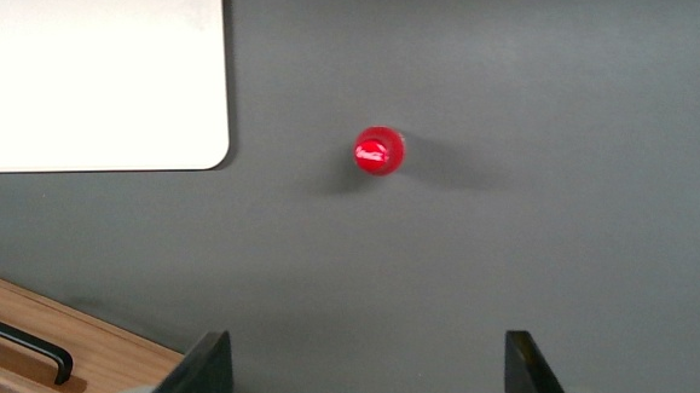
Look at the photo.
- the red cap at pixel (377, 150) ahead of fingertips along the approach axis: 0.338 m.
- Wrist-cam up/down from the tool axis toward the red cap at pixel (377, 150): Up.
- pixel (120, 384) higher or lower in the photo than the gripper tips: Lower.
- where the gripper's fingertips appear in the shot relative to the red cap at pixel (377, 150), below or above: Below.
